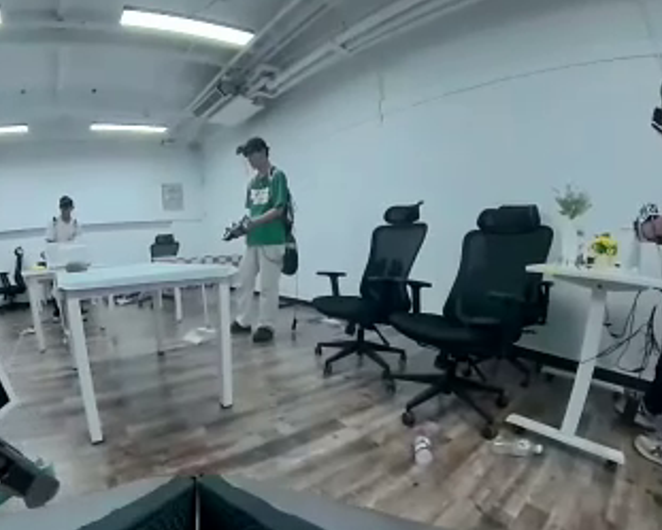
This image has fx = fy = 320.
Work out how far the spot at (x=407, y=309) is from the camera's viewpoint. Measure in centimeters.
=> 230.9 cm
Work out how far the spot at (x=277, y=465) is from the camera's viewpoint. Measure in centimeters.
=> 112.2 cm
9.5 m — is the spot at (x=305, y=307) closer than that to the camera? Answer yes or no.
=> Yes
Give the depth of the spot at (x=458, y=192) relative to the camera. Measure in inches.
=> 118.3 in
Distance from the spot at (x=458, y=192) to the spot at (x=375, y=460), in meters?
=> 2.448 m
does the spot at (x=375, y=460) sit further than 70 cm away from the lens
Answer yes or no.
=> Yes
